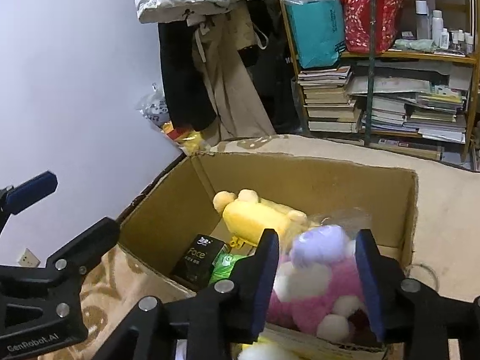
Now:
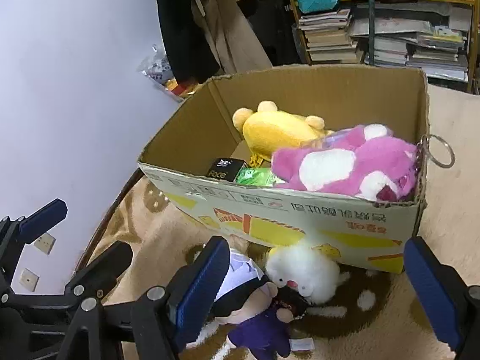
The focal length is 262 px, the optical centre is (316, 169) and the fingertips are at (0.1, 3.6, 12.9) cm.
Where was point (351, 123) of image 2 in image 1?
[336, 217]
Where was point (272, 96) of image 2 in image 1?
[255, 182]
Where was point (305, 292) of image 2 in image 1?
out of view
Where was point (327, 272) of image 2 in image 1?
out of view
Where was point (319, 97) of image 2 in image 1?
[304, 187]
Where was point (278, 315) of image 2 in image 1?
out of view
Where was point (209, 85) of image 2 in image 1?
[192, 159]
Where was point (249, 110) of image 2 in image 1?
[231, 194]
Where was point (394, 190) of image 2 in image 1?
[367, 315]
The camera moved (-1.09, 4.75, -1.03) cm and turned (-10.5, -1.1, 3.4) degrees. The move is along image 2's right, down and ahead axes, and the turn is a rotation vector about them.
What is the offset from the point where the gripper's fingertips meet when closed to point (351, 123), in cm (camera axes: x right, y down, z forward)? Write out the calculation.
In image 1: (336, 217)
Lens distortion: small
With the camera's turn undone = (336, 217) rotated by (10.5, 1.1, -3.4) degrees = (342, 167)
Disparity in y = 167 - 123 = 44 px
Pixels from centre = 167 - 169 = -2 px
Depth = (focal length * move down - pixels from centre * move ahead) / disparity = (262 * 4.75 - (-2) * (-1.03)) / 44 = (1244.5 - 2.06) / 44 = 1242.44 / 44 = 28.2 cm
Right of the camera ≈ 3.8 cm
Down from the camera ≈ -5.1 cm
From the fingertips = (right, down, depth) - fingertips = (3.8, -5.1, 28.2) - (0.1, 3.6, 12.9) = (3.7, -8.7, 15.3) cm
Would closing now pinch that exact spot? no
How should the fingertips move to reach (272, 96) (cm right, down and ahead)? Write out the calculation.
In image 1: (255, 182)
Lens distortion: too large to triangulate
Depth ≈ 28.1 cm
Right of the camera ≈ -4.9 cm
Down from the camera ≈ -8.2 cm
From the fingertips = (right, down, depth) - fingertips = (-4.9, -8.2, 28.1) - (0.1, 3.6, 12.9) = (-5.0, -11.8, 15.2) cm
Would closing now pinch that exact spot? no
